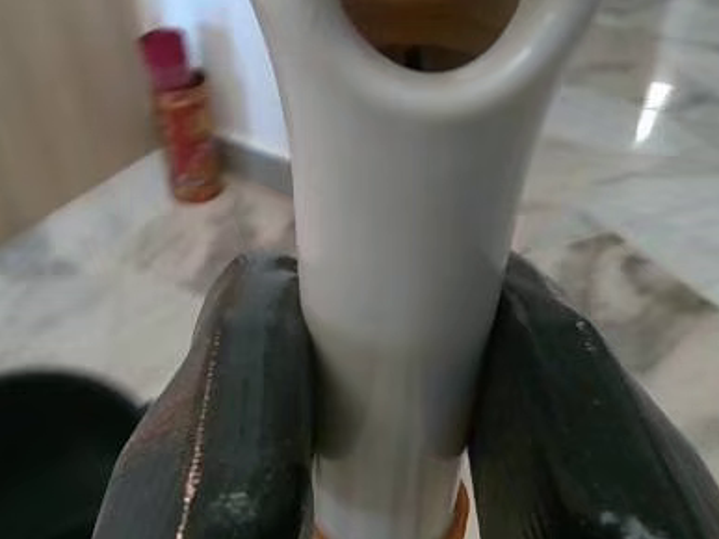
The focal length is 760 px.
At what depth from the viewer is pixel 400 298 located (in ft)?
0.23

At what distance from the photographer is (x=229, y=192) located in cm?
141.8

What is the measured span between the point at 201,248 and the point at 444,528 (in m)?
1.22

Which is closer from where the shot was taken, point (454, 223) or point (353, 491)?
point (454, 223)

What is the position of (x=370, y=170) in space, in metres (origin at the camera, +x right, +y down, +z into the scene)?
(0.001, -0.008, 0.064)

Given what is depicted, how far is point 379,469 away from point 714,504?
0.04 metres

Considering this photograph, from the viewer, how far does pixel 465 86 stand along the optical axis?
0.06 m

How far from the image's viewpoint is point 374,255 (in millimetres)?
69

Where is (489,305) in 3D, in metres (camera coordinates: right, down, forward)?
(0.013, 0.004, 0.078)

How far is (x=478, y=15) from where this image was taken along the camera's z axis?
6.6cm

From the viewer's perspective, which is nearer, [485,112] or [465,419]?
[485,112]

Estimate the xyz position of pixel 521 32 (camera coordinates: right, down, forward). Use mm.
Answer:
(13, -19, 60)

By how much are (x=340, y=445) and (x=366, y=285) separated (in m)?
0.03

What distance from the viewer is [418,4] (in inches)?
2.62

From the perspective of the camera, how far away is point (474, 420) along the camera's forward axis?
0.09m

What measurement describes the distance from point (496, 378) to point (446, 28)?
0.04 metres

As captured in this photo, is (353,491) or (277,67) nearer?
(277,67)

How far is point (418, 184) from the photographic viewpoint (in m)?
0.06

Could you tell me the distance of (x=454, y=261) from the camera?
0.07 meters
